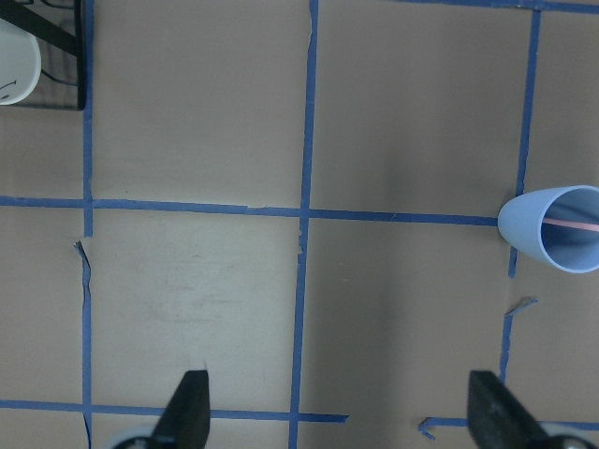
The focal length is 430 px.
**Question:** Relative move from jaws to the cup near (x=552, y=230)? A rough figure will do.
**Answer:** 26 centimeters right, 2 centimeters up, 32 centimeters forward.

